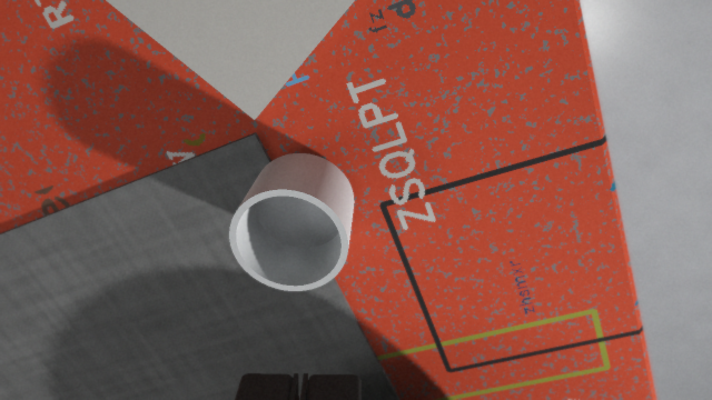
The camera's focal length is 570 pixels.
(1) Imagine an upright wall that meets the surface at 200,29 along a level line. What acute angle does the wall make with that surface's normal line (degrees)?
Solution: 0
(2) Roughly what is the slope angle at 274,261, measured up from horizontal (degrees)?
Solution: 88
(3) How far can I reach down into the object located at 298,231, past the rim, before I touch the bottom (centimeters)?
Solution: 2.1
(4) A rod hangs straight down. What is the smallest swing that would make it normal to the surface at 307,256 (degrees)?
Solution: 88
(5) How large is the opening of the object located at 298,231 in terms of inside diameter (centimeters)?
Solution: 3.2
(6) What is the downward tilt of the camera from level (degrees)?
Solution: 61
